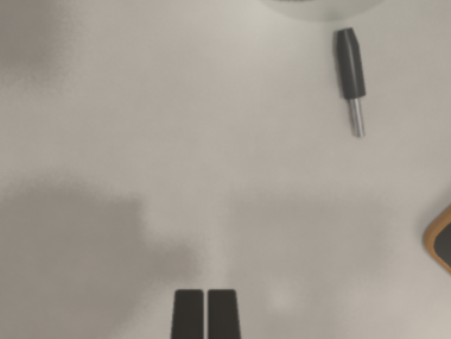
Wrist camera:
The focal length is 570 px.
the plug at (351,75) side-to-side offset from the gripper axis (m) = right by 0.06
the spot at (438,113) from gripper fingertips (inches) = 7
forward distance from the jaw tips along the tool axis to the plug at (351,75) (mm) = 121
